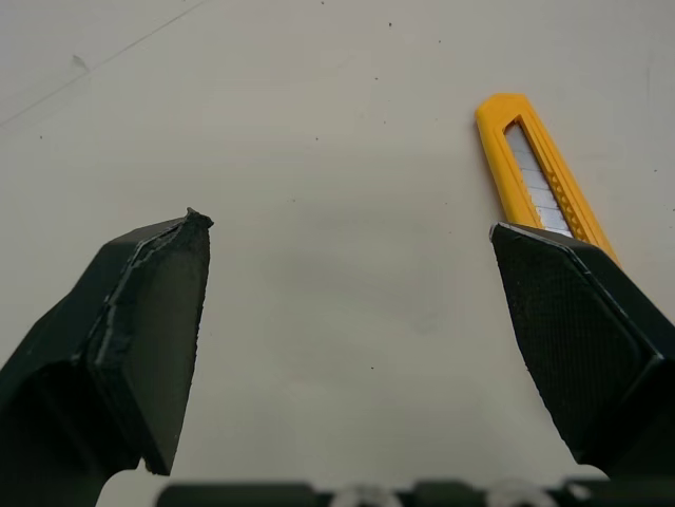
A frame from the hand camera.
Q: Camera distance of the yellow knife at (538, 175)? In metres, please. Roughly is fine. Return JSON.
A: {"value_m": 0.19}
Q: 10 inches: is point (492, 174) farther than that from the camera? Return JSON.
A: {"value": false}
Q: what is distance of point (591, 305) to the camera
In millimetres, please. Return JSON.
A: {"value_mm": 65}
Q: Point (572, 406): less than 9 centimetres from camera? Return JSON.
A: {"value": true}
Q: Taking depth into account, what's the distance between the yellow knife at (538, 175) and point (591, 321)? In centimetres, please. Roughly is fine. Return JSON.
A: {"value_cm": 14}
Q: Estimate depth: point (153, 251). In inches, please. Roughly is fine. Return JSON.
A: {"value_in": 3}
